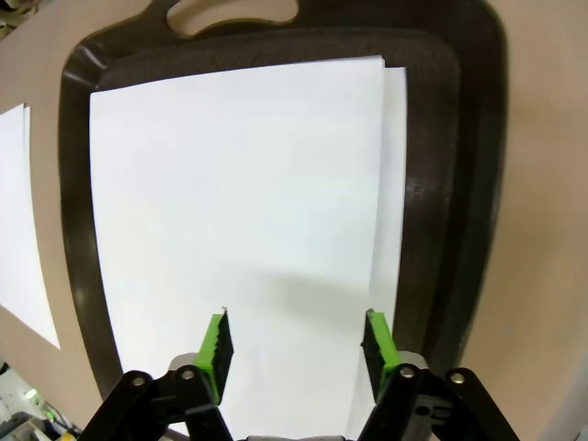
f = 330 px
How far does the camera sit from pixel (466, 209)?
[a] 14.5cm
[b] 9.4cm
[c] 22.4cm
a

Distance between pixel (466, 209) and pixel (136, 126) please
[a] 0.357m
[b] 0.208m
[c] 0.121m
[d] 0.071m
b

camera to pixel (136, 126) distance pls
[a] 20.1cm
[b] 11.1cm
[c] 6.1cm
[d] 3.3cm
a

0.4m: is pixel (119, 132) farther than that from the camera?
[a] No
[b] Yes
a

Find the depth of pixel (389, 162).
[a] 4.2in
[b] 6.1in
b

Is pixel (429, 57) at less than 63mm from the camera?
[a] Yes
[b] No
b

